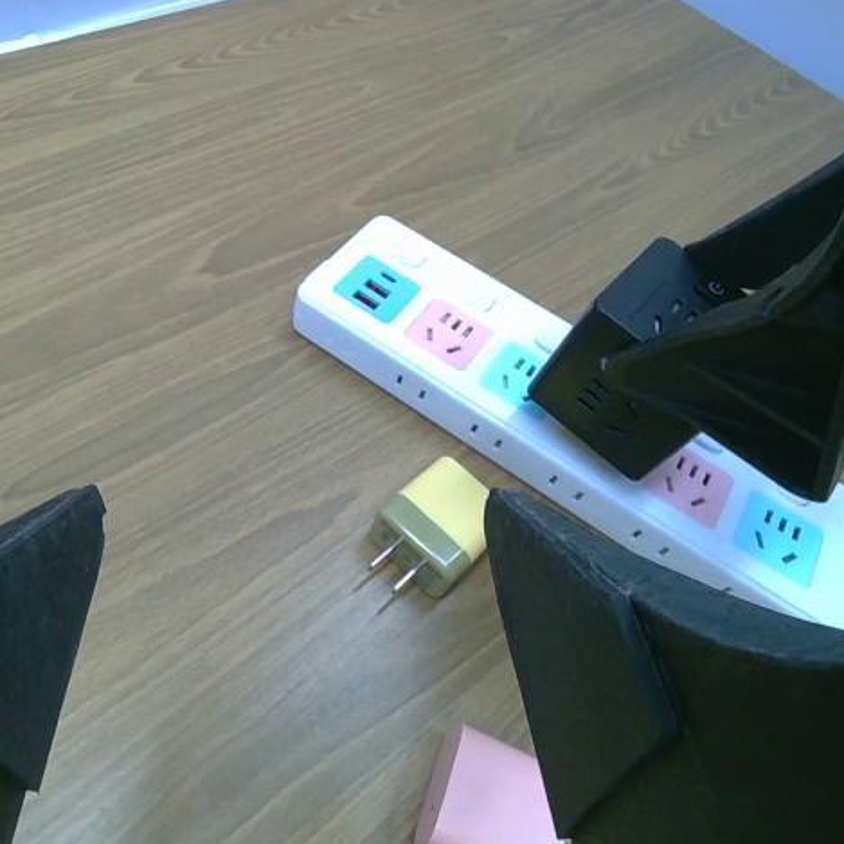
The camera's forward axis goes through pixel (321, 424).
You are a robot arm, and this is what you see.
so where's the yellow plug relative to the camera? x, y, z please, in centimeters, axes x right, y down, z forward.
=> (4.5, 4.2, 28.2)
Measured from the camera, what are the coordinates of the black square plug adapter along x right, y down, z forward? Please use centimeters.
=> (10.9, -1.1, 27.3)
